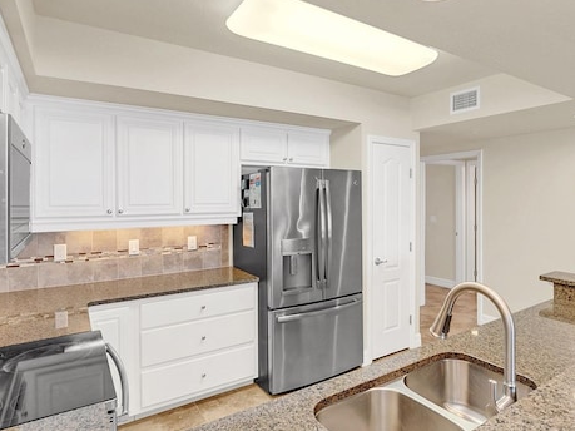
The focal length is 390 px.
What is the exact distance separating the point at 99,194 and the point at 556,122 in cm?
370

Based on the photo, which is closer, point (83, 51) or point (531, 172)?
point (83, 51)

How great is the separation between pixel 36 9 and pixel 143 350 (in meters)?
2.07

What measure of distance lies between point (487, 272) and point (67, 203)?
13.1ft

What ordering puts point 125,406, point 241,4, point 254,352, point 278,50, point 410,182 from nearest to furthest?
point 125,406
point 241,4
point 278,50
point 254,352
point 410,182

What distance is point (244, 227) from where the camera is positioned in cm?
324

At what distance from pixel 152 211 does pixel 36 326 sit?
1033 mm

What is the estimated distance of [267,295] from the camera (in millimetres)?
2958

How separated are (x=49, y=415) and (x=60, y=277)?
1846 millimetres

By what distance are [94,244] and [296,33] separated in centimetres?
209

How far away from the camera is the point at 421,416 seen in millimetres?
1130

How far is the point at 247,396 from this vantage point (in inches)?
118

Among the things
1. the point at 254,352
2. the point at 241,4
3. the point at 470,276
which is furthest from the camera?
the point at 470,276

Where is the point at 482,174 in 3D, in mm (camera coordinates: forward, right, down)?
(4150, 2224, -464)

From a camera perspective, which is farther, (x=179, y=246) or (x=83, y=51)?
(x=179, y=246)

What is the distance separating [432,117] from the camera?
11.1 feet

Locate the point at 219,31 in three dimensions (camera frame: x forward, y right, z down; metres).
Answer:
(2.29, -0.39, -1.09)

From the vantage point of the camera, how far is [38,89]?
2484 mm

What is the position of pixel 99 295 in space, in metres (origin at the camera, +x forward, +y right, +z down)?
(2.65, -1.19, 0.51)

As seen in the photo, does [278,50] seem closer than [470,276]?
Yes

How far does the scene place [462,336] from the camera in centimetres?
157

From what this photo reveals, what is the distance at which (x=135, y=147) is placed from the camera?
284 centimetres

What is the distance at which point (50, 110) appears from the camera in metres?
2.62
